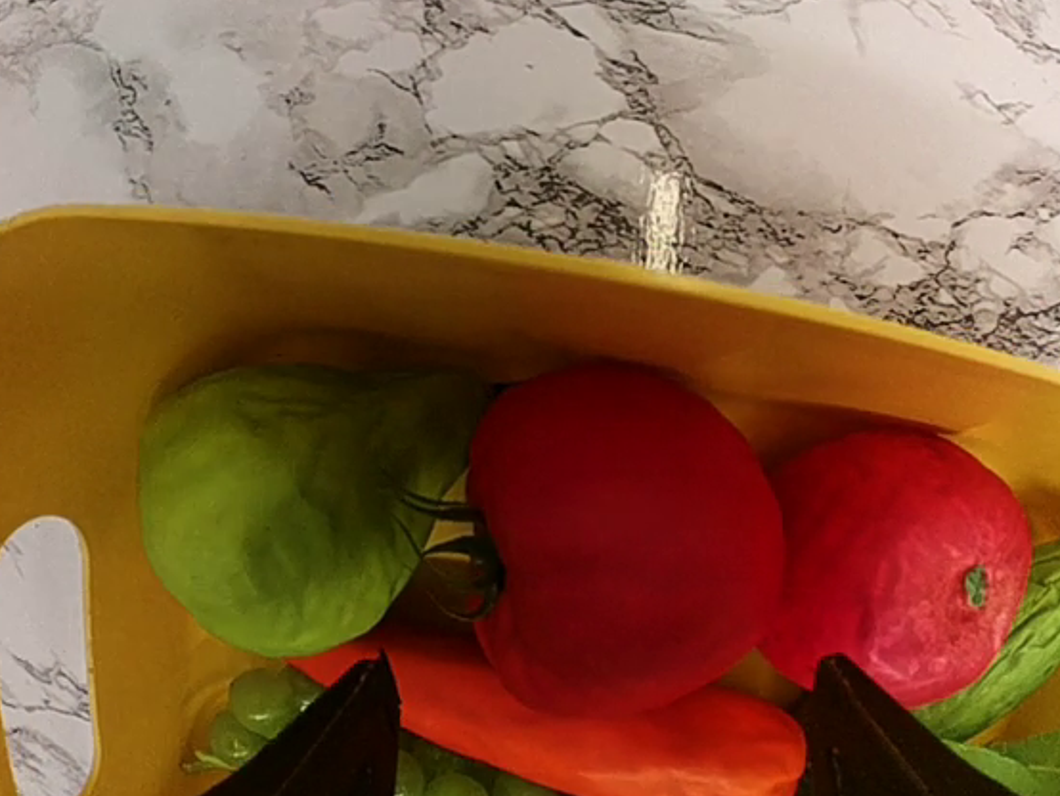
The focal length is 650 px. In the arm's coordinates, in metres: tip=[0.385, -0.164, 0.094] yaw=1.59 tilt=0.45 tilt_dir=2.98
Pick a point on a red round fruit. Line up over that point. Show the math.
Red round fruit: pixel (622, 536)
Going straight down, the gripper lands at: (594, 652)
Error right in the image ≈ 0.004 m
Error up in the image ≈ 0.023 m
Image right, in the arm's axes = (cos(yaw), sin(yaw)) = (cos(1.59), sin(1.59)) = (-0.019, 1.000)
Image up, in the arm's axes = (-sin(yaw), cos(yaw)) = (-1.000, -0.019)
Move = error right * image right + error up * image up = 0.004 * (-0.019, 1.000) + 0.023 * (-1.000, -0.019) = (-0.023, 0.004) m
Goal = tip + move = (0.385, -0.164) + (-0.023, 0.004) = (0.362, -0.160) m
Distance to move = sqrt((-0.023)^2 + 0.004^2) = 0.023 m
Lined up to begin with (within 0.02 m)? 0.023 >= 0.02, so no
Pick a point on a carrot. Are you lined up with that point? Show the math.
Carrot: pixel (544, 729)
Going straight down, the gripper lands at: (594, 652)
Error right in the image ≈ -0.012 m
Error up in the image ≈ -0.037 m
Image right, in the arm's axes = (cos(yaw), sin(yaw)) = (cos(1.59), sin(1.59)) = (-0.019, 1.000)
Image up, in the arm's axes = (-sin(yaw), cos(yaw)) = (-1.000, -0.019)
Move = error right * image right + error up * image up = -0.012 * (-0.019, 1.000) + (-0.037) * (-1.000, -0.019) = (0.037, -0.011) m
Goal = tip + move = (0.385, -0.164) + (0.037, -0.011) = (0.422, -0.175) m
Distance to move = sqrt(0.037^2 + (-0.011)^2) = 0.039 m
Lined up (within 0.02 m)? 0.039 >= 0.02, so no
